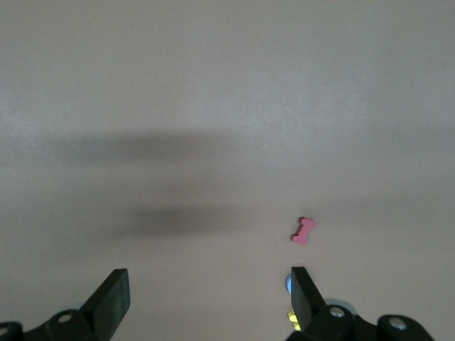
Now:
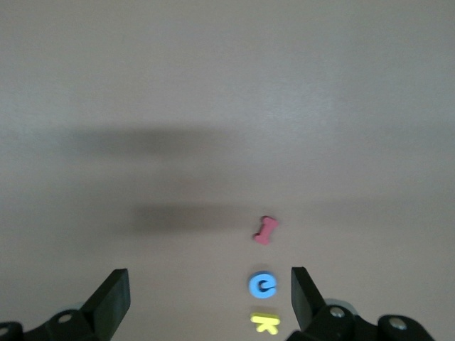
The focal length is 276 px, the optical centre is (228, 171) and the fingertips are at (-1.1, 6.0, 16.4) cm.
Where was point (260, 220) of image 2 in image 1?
[298, 221]
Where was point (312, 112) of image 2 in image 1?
[347, 116]
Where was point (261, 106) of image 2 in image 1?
[299, 111]
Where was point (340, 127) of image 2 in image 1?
[374, 130]
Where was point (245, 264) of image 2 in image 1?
[282, 264]
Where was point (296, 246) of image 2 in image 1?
[333, 246]
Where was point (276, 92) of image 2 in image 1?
[313, 98]
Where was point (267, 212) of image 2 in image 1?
[304, 213]
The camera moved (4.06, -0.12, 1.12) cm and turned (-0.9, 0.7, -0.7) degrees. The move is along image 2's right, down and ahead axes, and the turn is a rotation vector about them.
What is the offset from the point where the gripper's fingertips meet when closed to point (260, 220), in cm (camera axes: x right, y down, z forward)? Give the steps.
Same point in image 1: (298, 221)
Lens distortion: small
Without the rotation = (298, 221) rotated by (0.9, -0.7, 0.7) degrees = (294, 217)
Disparity in x = 294 - 260 = 34 px
Pixels from centre = 294 - 228 = 66 px
Depth = (focal length * move right - pixels from centre * move ahead) / disparity = (276 * 4.06 - 66 * 1.12) / 34 = (1120.56 - 73.92) / 34 = 1046.64 / 34 = 30.8 cm
Right of the camera = (x - centre x) * depth / focal length = (260 - 228) * 30.8 / 276 = 3.6 cm
Down from the camera = (y - centre y) * depth / focal length = (220 - 171) * 30.8 / 276 = 5.5 cm
Offset = (right, down, depth) - fingertips = (3.6, 5.5, 30.8) - (-1.1, 6.0, 16.4) = (4.7, -0.5, 14.4) cm
If I closed now, would that point be between the fingertips? no
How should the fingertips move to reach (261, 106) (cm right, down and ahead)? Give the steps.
Same point in image 1: (299, 111)
Lens distortion: small
Without the rotation = (299, 111) rotated by (0.9, -0.7, 0.7) degrees = (296, 107)
Disparity in x = 296 - 261 = 35 px
Pixels from centre = 296 - 228 = 68 px
Depth = (focal length * move right - pixels from centre * move ahead) / disparity = (276 * 4.06 - 68 * 1.12) / 35 = (1120.56 - 76.16) / 35 = 1044.4 / 35 = 29.8 cm
Right of the camera = (x - centre x) * depth / focal length = (261 - 228) * 29.8 / 276 = 3.6 cm
Down from the camera = (y - centre y) * depth / focal length = (106 - 171) * 29.8 / 276 = -7.0 cm
Offset = (right, down, depth) - fingertips = (3.6, -7.0, 29.8) - (-1.1, 6.0, 16.4) = (4.7, -13.0, 13.4) cm
If I closed now, would that point be between the fingertips? no
